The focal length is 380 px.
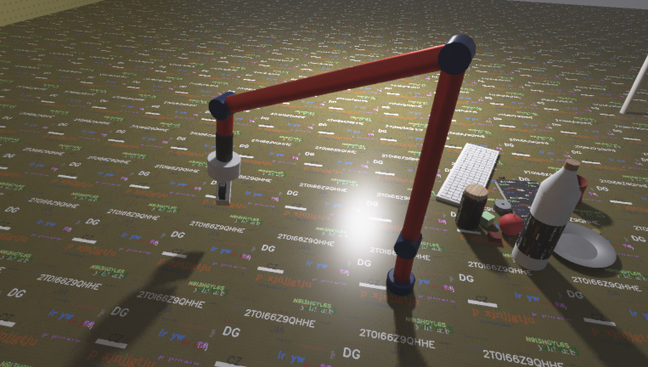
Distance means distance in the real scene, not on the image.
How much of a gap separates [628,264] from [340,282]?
0.798 metres

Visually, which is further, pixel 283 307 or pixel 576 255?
pixel 576 255

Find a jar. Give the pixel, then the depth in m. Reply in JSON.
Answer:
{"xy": [471, 206], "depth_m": 1.091}

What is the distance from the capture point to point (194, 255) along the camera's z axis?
1.032 meters

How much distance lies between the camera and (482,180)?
4.385 feet

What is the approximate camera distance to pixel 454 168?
4.583ft

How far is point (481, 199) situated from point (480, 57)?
192.9 cm

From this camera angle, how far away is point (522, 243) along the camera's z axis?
3.294 ft

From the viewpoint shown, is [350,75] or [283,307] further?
[283,307]

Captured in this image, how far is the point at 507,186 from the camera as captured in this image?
131.3cm

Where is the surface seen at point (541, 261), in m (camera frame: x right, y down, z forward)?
(0.568, 0.203, 0.995)

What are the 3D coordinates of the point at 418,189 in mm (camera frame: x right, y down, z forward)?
(190, 13, 771)

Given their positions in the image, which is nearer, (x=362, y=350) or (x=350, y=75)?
(x=350, y=75)

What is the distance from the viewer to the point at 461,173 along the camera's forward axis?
137.2 cm

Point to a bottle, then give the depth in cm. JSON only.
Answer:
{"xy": [548, 217], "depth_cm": 92.2}

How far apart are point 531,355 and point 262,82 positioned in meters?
1.771

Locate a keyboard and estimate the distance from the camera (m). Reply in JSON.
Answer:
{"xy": [468, 172], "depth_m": 1.380}

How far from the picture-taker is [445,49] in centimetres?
60.7

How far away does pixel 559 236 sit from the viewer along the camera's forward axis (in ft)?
3.127

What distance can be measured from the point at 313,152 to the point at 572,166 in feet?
2.892

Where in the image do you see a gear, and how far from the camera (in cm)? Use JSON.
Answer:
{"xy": [502, 206], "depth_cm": 120.5}
